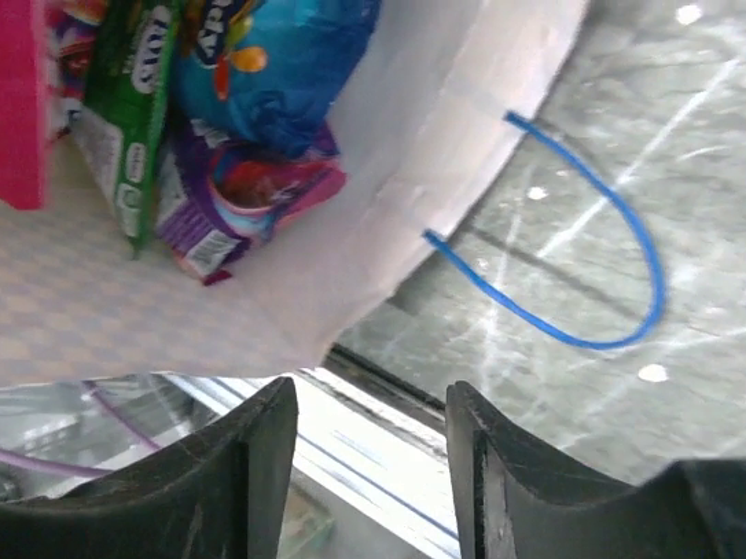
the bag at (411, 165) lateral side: Right
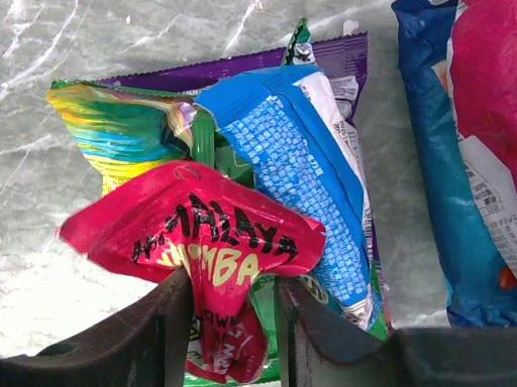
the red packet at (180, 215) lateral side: Left
